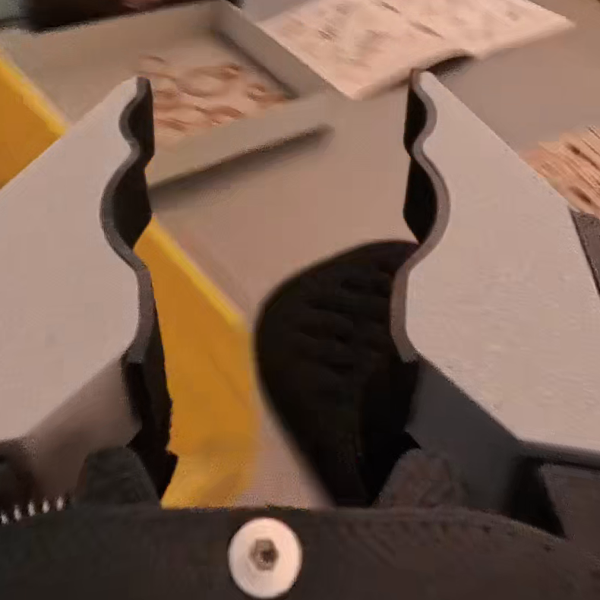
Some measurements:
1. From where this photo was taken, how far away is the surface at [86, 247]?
~3.4 inches
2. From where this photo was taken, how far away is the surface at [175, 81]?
~17.9 inches
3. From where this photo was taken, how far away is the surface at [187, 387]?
~9.9 inches
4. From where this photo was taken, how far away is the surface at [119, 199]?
~3.8 inches
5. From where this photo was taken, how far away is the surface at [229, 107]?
~17.3 inches
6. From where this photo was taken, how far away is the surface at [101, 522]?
~2.3 inches
